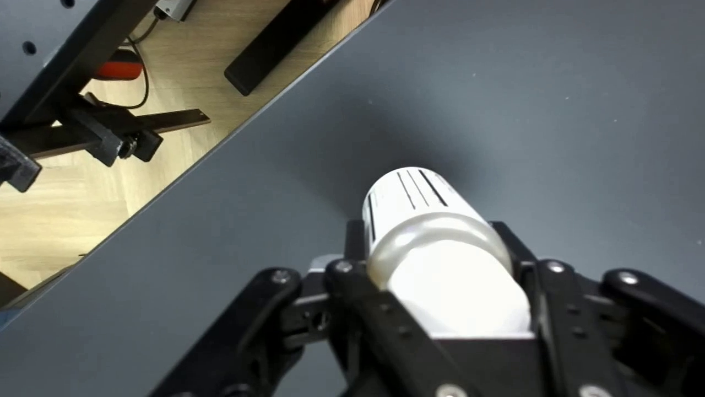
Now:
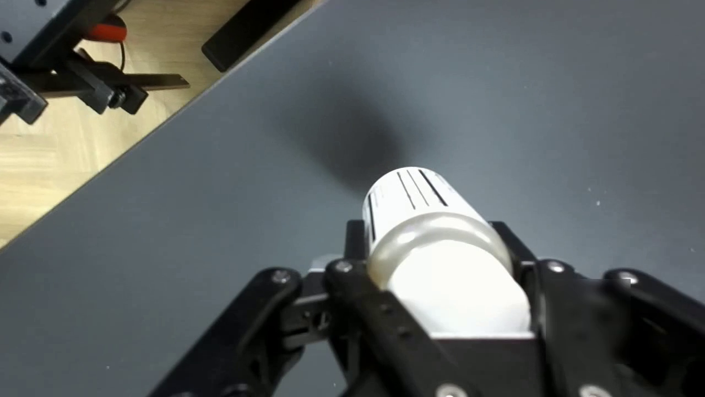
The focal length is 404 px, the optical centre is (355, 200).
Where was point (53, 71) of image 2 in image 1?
[55, 123]
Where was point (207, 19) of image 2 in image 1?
[229, 43]
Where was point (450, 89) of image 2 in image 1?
[521, 126]
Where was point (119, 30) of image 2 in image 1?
[132, 66]
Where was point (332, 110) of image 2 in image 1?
[375, 157]
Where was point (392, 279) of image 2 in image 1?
moved
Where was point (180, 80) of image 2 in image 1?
[200, 116]
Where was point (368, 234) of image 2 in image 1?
on the gripper
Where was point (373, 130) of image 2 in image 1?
hidden
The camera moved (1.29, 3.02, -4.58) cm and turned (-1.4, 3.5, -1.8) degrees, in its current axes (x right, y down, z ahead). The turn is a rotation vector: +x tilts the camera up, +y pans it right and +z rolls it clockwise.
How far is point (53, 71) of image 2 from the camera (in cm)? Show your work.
Same point in image 1: (55, 123)
Lens distortion: small
Corrected for the turn = (55, 123) rotated by (1.4, -3.5, 1.8) degrees = (16, 98)
Shift in x = 16 - 53 = -37 px
Pixels from centre = 16 - 355 = -339 px
Depth = (focal length * move right - pixels from centre * move ahead) / shift = (404 * 1.29 - (-339) * (-4.58)) / (-37) = (521.16 - 1552.62) / (-37) = -1031.46 / (-37) = 27.9 cm
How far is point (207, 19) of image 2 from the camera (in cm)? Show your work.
Same point in image 1: (229, 43)
Lens distortion: small
Corrected for the turn = (229, 43) rotated by (1.4, -3.5, 1.8) degrees = (205, 24)
Shift in y = 24 - 19 = 5 px, too small to triangulate
Depth: about 91.6 cm
